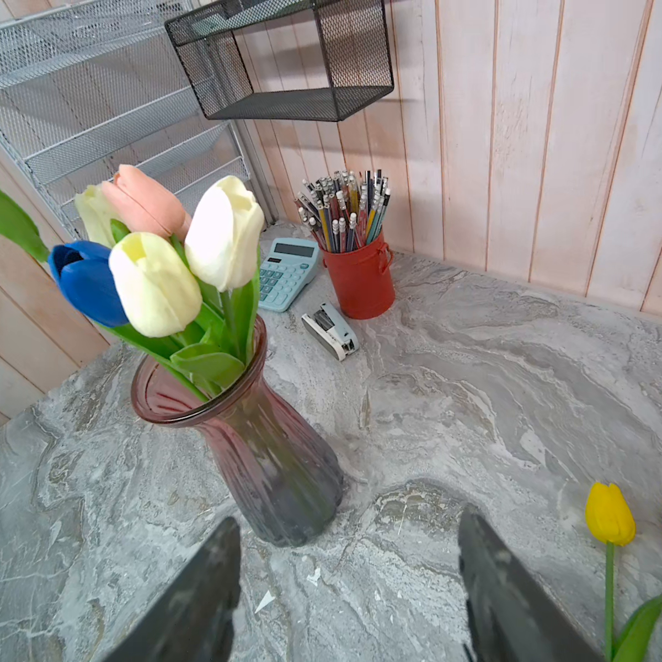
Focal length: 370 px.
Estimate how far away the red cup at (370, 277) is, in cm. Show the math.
True size: about 8.5 cm
Opposite edges: (334, 287), (390, 272)
Size in the image = sqrt((390 - 334)^2 + (287 - 272)^2) = 58 px
Depth = focal length * true size / size in the image = 370 * 8.5 / 58 = 54.2 cm
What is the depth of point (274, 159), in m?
0.85
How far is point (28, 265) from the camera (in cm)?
65.1
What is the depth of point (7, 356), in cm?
66.6
